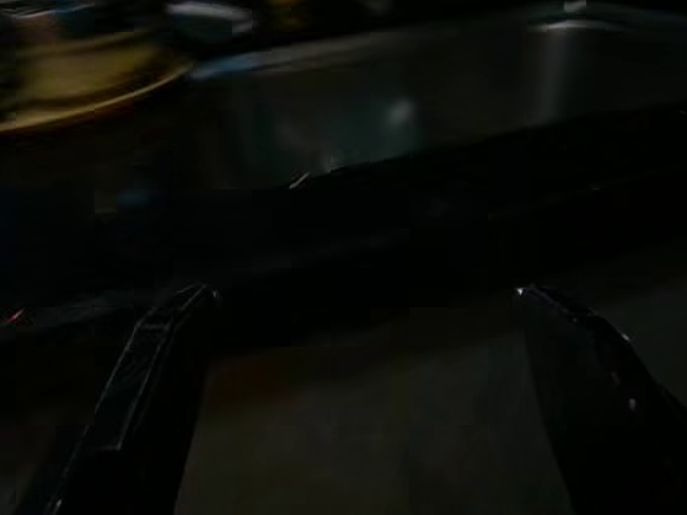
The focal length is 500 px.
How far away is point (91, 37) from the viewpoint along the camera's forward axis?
37.1cm

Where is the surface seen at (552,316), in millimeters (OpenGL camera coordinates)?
(39, -11, -95)

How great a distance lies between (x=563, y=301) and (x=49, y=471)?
88 mm

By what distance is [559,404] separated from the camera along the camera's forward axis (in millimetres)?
91

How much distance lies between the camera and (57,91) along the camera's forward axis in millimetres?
384

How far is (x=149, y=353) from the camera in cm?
7.7

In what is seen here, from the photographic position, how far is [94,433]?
0.212 feet

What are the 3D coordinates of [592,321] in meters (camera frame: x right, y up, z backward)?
(0.043, -0.011, -0.087)

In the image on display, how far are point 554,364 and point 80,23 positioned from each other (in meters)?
0.41

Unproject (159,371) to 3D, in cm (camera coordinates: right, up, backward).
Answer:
(-2.8, -1.7, -7.5)

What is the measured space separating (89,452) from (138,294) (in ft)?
0.38

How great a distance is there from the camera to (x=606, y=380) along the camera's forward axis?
7.6 cm

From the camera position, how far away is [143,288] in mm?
172

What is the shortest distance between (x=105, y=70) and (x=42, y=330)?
0.984 feet

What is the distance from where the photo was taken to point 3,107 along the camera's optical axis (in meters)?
0.39

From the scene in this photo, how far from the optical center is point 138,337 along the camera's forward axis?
0.08 m
